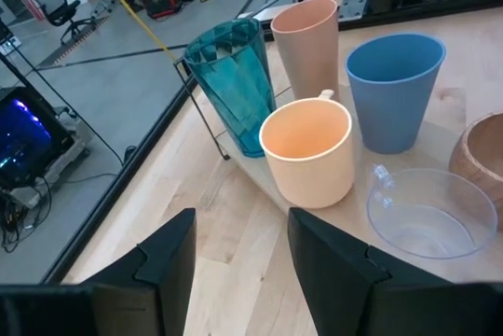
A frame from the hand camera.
> From the camera's view, to catch the orange cup at (305, 134) before it topples sideways into the blue cup at (394, 64), put the support on its right or left side?
[A] right
[B] left
A
> Which border of the image, left or right, is farther from the blue cup at (394, 64)?
[A] right
[B] left
B
> If the gripper ignored the item closer to the image's bottom edge, which of the orange cup at (305, 134) or the blue cup at (394, 64) would it pick?
[A] the orange cup
[B] the blue cup
B
